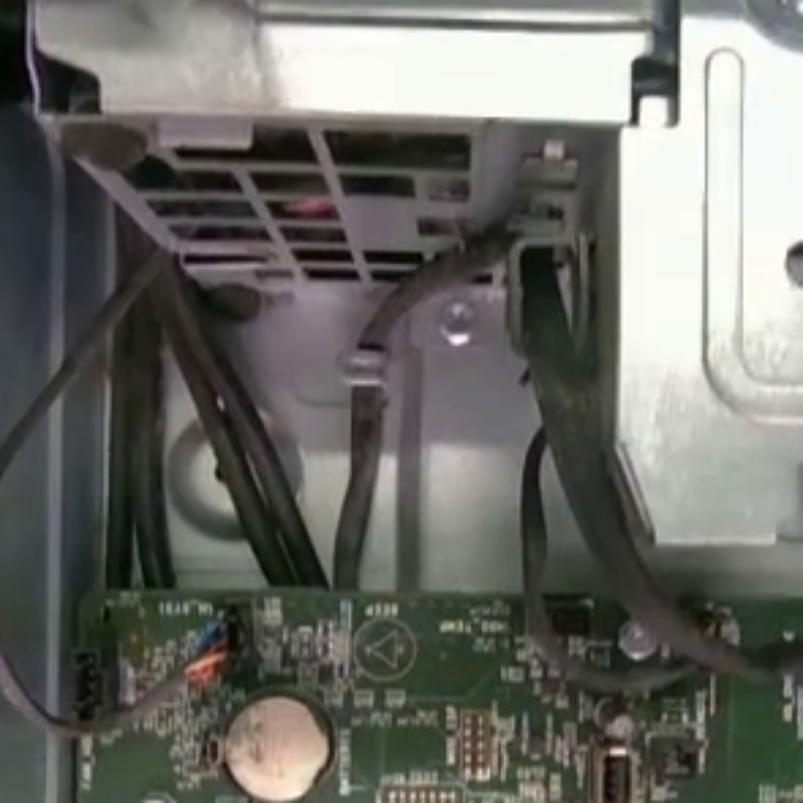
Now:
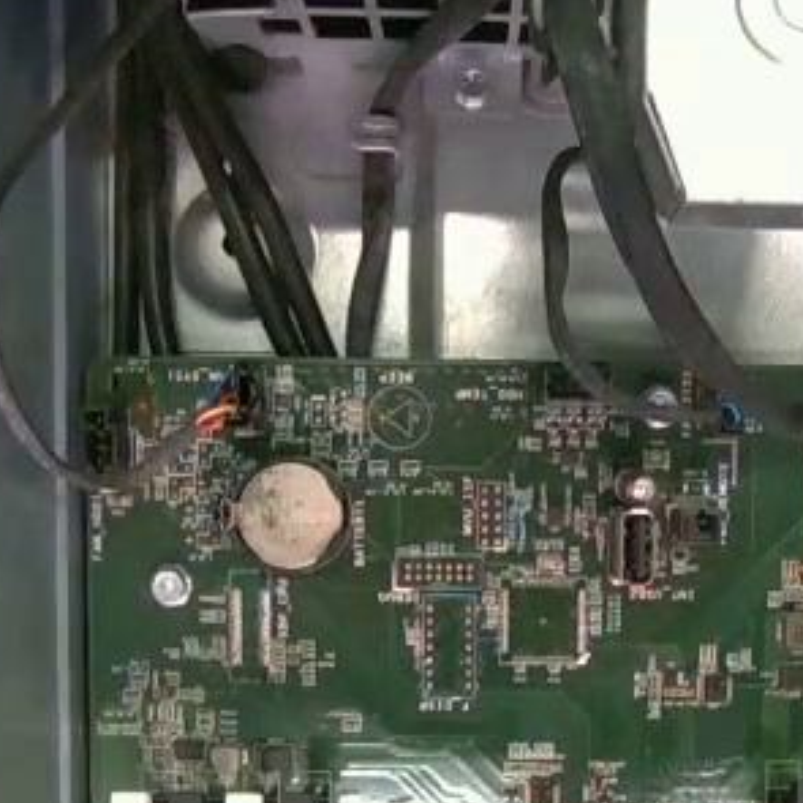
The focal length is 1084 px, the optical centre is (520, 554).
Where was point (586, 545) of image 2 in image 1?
[566, 773]
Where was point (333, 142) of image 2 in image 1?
[323, 369]
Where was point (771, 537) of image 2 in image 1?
[748, 763]
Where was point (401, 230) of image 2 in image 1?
[389, 454]
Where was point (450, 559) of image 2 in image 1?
[433, 787]
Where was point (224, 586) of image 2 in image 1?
out of view
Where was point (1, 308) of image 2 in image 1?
out of view
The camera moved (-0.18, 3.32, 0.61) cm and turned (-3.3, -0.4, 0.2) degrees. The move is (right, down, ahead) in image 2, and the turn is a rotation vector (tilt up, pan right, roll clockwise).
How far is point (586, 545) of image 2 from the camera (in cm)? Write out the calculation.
Match in image 1: (566, 773)
Lens distortion: small
With the camera's turn undone = (566, 773) rotated by (3.3, 0.4, -0.2) degrees = (574, 709)
Parallax in y = 709 − 545 = 164 px
Pixels from centre = 709 − 554 = 155 px
Depth = (focal length × move down − pixels from centre × move ahead) ÷ parallax = (1084 × 3.32 − 155 × 0.61) ÷ 164 = (3598.88 − 94.55) ÷ 164 = 3504.33 ÷ 164 = 21.4 cm
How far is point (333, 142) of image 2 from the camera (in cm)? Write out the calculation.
Match in image 1: (323, 369)
Lens distortion: small
With the camera's turn undone = (323, 369) rotated by (3.3, 0.4, -0.2) degrees = (328, 305)
Parallax in y = 305 − 142 = 163 px
Pixels from centre = 305 − 554 = -249 px
Depth = (focal length × move down − pixels from centre × move ahead) ÷ parallax = (1084 × 3.32 − (-249) × 0.61) ÷ 163 = (3598.88 − (-151.89)) ÷ 163 = 3750.77 ÷ 163 = 23.0 cm
